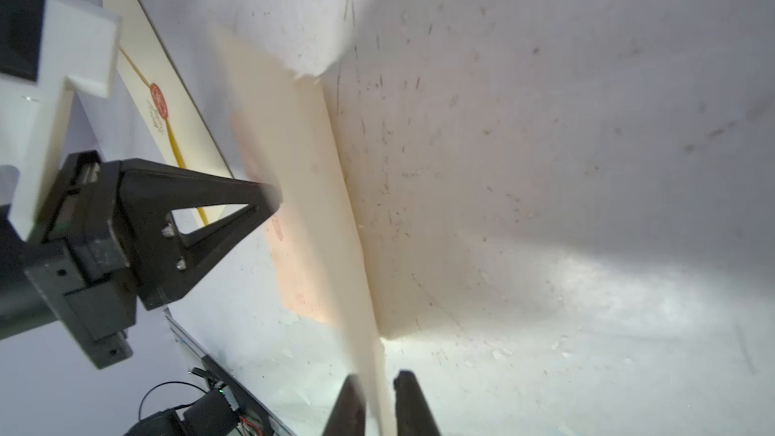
sideways alignment to the red seal near (158, 99) ... 0.198 m left
the red seal near (158, 99) camera range ... 0.286 m
